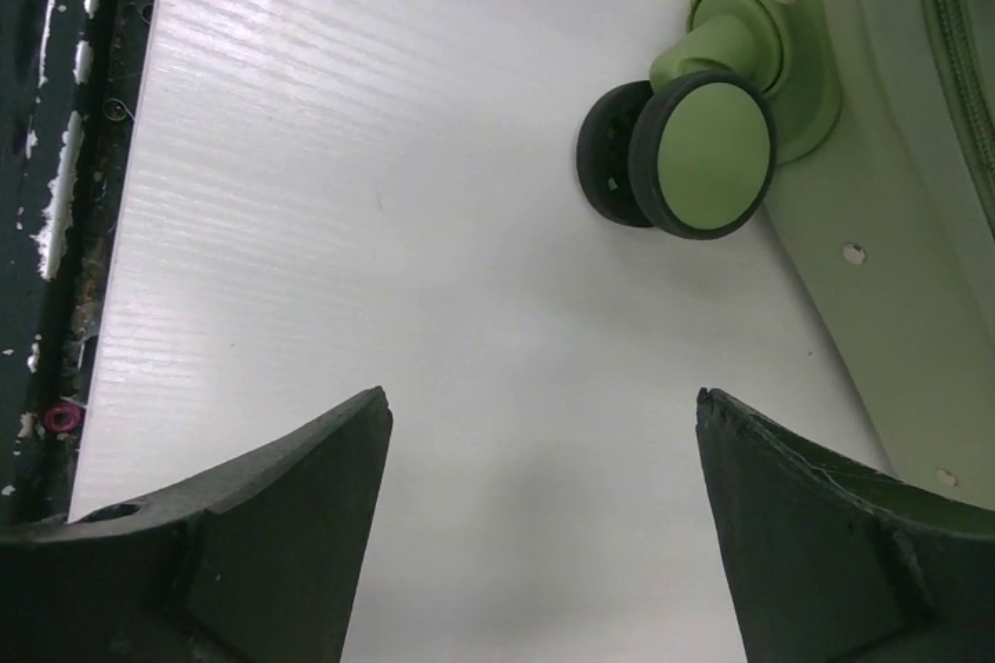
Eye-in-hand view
Starting from the middle of the photo, should the arm slide left or right to touch the wheel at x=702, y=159?
right
Which direction, left or right, would the wheel travel in this view if relocated to the gripper's other side?
left
Going by the picture, should the sage-green suitcase at x=849, y=109 be shifted right or left to make it less off-centre?
left
